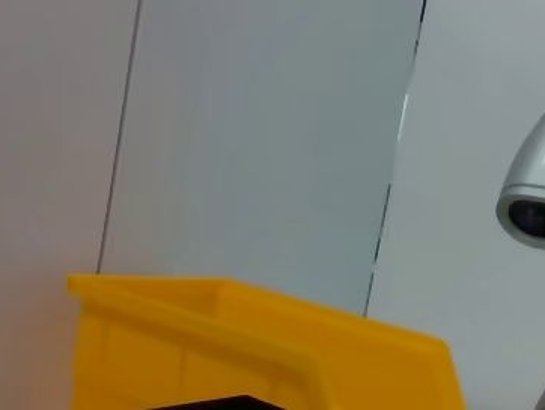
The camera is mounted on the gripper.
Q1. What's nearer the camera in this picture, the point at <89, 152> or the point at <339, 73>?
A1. The point at <89, 152>.

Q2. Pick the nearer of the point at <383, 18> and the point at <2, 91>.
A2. The point at <2, 91>.

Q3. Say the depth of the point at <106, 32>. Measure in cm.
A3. About 59.4 cm.

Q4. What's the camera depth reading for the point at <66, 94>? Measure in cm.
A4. About 57.6 cm.

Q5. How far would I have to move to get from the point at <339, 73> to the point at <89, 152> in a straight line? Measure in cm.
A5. About 30.7 cm.

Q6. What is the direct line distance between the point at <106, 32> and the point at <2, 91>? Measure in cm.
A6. About 8.6 cm.

